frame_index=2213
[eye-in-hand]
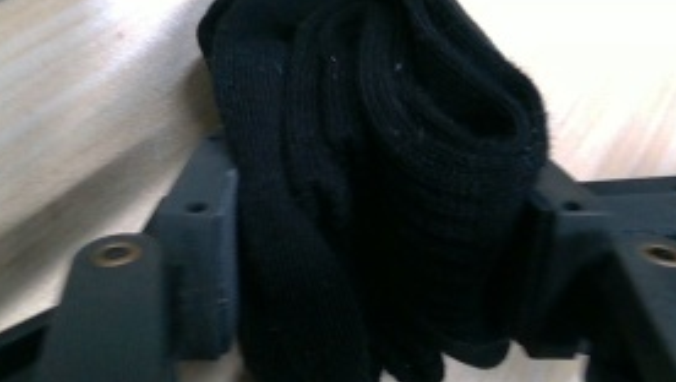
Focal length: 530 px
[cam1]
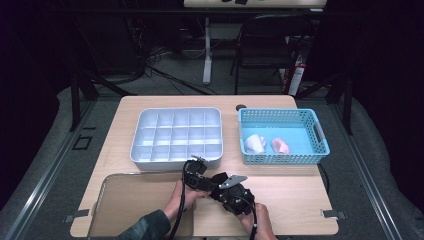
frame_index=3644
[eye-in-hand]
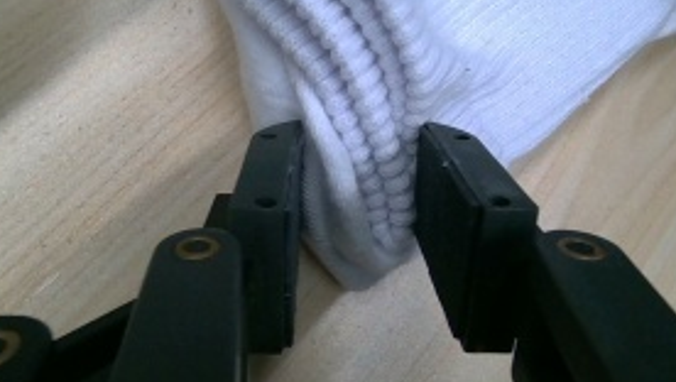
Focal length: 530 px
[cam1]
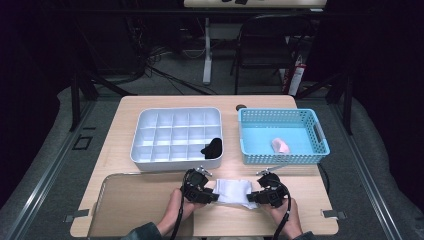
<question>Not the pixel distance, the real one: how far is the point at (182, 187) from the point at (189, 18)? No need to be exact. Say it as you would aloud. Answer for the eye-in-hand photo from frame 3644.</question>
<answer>four centimetres</answer>
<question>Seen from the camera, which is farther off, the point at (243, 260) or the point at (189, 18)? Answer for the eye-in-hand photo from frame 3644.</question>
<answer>the point at (189, 18)</answer>
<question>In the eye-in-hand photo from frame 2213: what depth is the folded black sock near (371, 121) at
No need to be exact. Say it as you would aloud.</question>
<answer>eight centimetres</answer>
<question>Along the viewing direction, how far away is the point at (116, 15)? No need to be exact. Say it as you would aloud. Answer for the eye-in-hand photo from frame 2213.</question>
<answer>eleven centimetres</answer>
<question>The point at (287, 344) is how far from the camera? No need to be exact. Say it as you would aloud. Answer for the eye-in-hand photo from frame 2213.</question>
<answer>nine centimetres</answer>
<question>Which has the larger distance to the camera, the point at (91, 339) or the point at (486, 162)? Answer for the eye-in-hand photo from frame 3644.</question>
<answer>the point at (486, 162)</answer>
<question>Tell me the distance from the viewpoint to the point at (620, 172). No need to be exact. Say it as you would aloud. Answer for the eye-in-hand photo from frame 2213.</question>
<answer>nineteen centimetres</answer>
